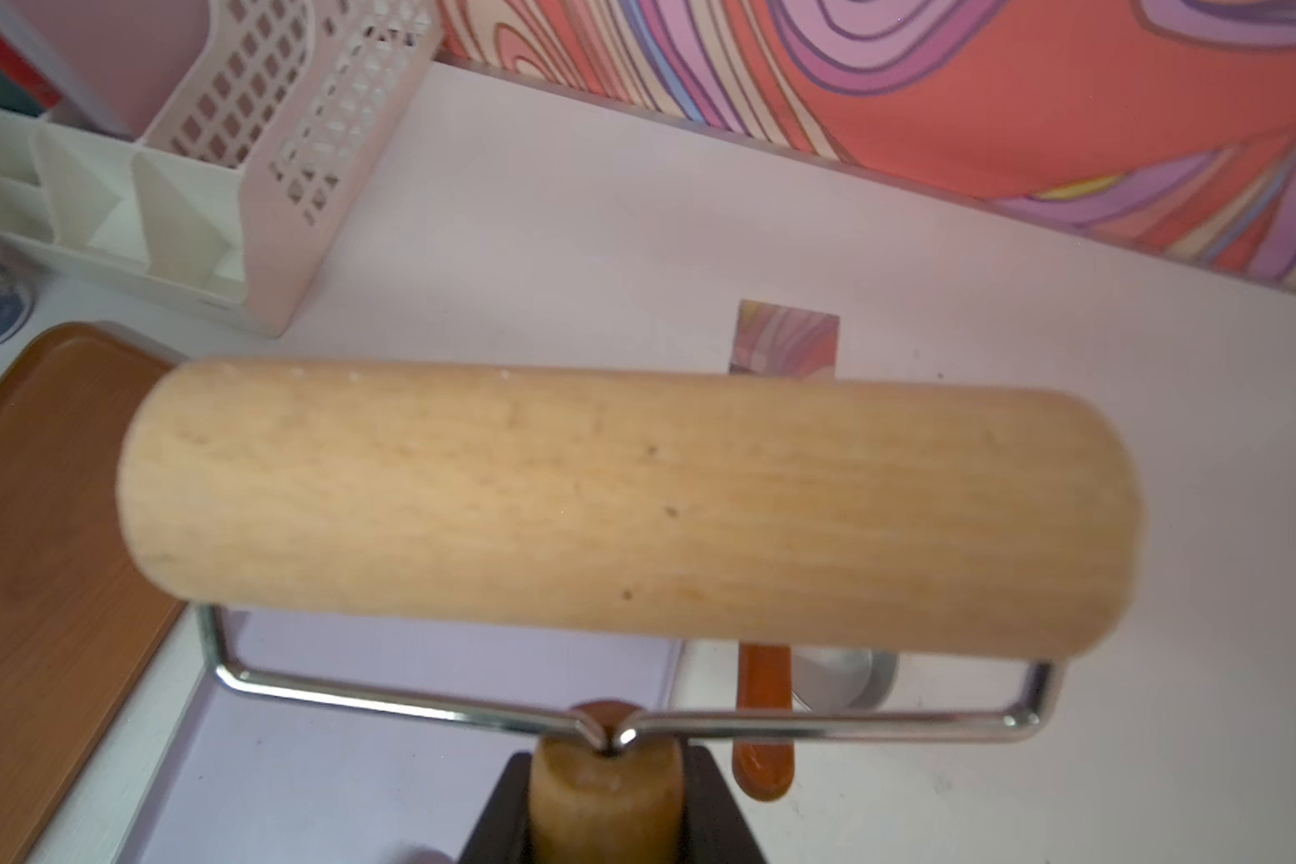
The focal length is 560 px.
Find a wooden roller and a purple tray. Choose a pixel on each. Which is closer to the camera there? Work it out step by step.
Wooden roller: at (926, 518), depth ≈ 6.6 cm
Purple tray: at (299, 800), depth ≈ 31.7 cm
Depths: 6.6 < 31.7
Closer to the camera: wooden roller
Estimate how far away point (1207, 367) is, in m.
0.399
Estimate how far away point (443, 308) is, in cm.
42.6
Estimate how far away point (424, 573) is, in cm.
7.2
